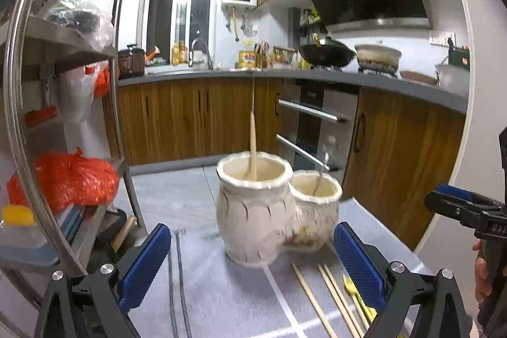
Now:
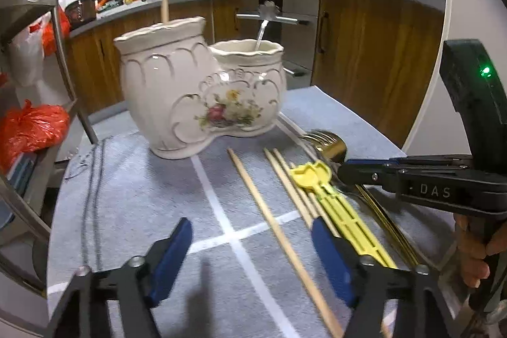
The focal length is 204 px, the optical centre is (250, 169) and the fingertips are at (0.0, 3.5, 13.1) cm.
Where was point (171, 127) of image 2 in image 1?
[257, 250]
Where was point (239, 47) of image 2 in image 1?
[307, 182]
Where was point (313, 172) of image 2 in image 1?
[353, 285]
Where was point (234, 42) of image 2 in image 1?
[303, 175]
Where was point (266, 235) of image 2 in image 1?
[319, 326]
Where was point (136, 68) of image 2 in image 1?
[241, 207]
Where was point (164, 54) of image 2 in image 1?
[267, 205]
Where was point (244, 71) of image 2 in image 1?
[315, 212]
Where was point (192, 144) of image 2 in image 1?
[267, 259]
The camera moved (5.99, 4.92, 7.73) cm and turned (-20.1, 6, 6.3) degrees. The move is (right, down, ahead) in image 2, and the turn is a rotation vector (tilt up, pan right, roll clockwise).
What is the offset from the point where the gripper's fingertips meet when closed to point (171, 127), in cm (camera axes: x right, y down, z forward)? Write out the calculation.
In image 1: (257, 250)
Lens distortion: too large to triangulate
Depth ≈ 16.8 cm
Right of the camera ≈ -7.0 cm
Down from the camera ≈ -3.7 cm
Offset = (right, down, depth) − fingertips = (-7.0, -3.7, 16.8) − (0.0, 3.5, 13.1) = (-7.0, -7.2, 3.7) cm
Between the fingers? no
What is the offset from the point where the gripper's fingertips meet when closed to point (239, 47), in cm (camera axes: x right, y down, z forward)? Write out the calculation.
In image 1: (307, 182)
Lens distortion: too large to triangulate
Depth ≈ 21.0 cm
Right of the camera ≈ -1.3 cm
Down from the camera ≈ -14.5 cm
Offset = (right, down, depth) − fingertips = (-1.3, -14.5, 21.0) − (0.0, 3.5, 13.1) = (-1.3, -18.0, 7.9) cm
Between the fingers? no
